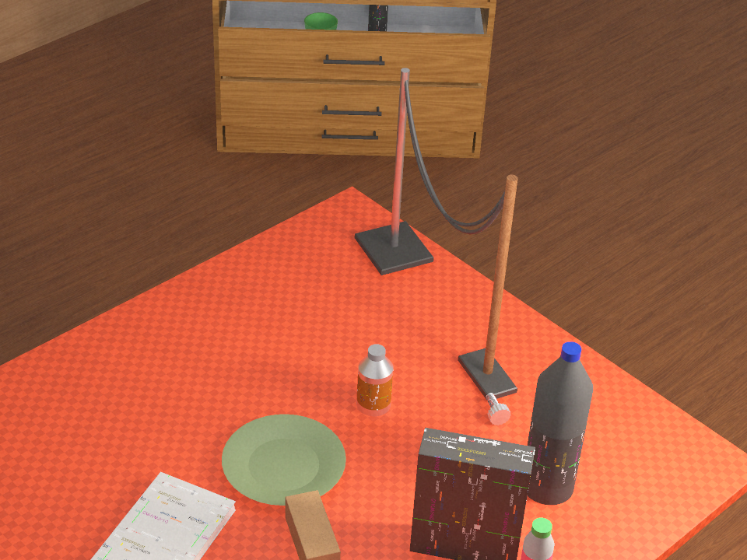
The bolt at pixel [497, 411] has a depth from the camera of 2.49m.
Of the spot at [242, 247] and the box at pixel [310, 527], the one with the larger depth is the spot at [242, 247].
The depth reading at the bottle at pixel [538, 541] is 2.16m.
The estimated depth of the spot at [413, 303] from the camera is 2.75m.
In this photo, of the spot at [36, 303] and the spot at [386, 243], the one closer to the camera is the spot at [386, 243].
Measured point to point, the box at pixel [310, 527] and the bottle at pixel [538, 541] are 0.36m apart.
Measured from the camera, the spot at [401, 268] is 2.82m away.
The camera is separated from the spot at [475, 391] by 2.57m.
